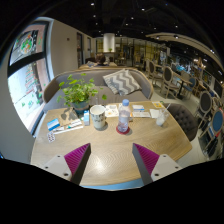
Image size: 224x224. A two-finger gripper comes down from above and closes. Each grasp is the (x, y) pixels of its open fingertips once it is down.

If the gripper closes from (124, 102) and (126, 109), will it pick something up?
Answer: Yes

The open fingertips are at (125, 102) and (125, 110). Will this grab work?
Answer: Yes

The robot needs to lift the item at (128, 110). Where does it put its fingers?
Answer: [[119, 105], [130, 106]]

